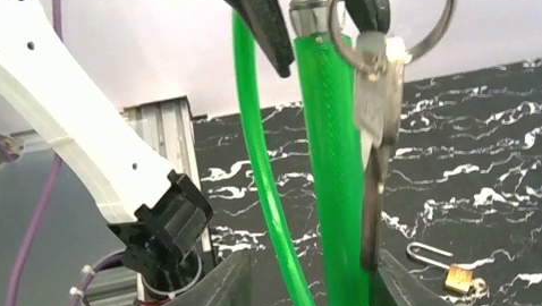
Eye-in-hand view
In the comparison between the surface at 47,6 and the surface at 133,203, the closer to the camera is the surface at 133,203.
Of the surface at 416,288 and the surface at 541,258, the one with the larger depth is the surface at 541,258.
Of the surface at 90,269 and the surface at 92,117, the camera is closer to the surface at 92,117.
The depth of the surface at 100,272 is 57.7 centimeters.
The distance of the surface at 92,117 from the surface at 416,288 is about 36.2 centimeters.
